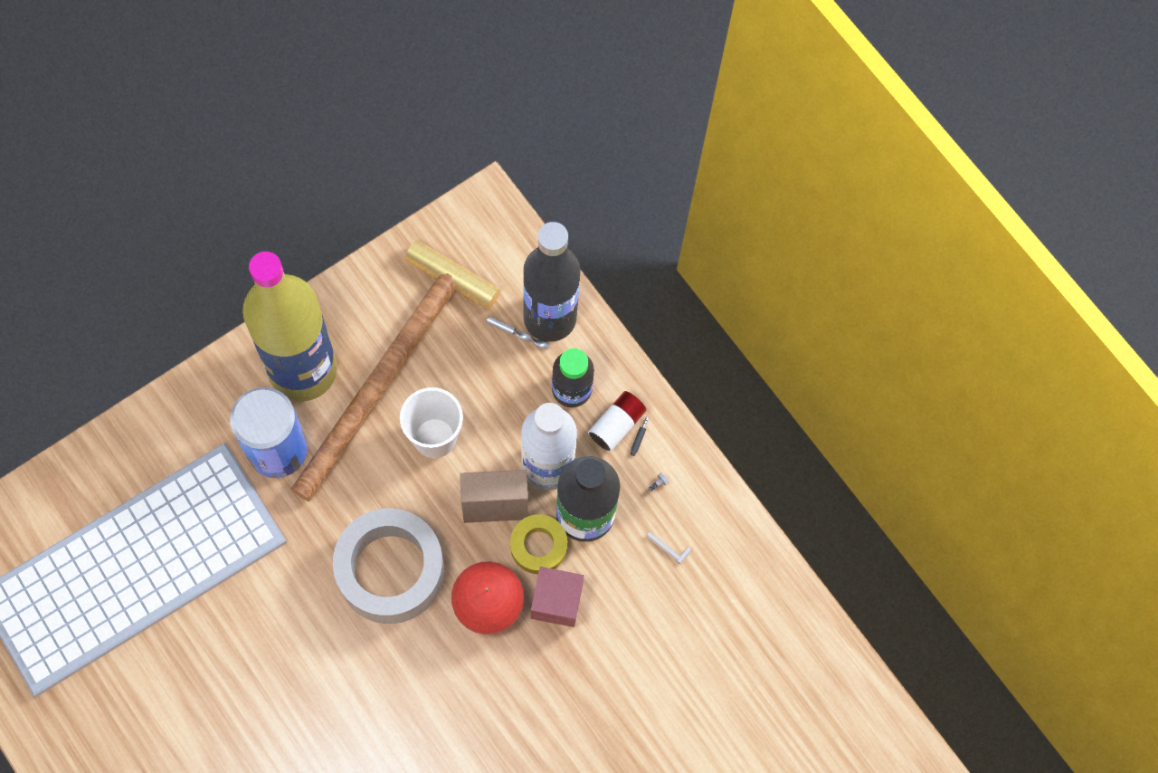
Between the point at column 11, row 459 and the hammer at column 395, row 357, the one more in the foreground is the hammer at column 395, row 357.
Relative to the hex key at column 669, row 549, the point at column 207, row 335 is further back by 3.2 ft.
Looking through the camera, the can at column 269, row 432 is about 6.0 ft away.
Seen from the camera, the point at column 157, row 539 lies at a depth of 6.2 ft.
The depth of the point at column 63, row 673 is 6.1 ft.
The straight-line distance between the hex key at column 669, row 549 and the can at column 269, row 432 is 1.5 ft.
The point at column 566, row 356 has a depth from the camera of 6.2 ft.
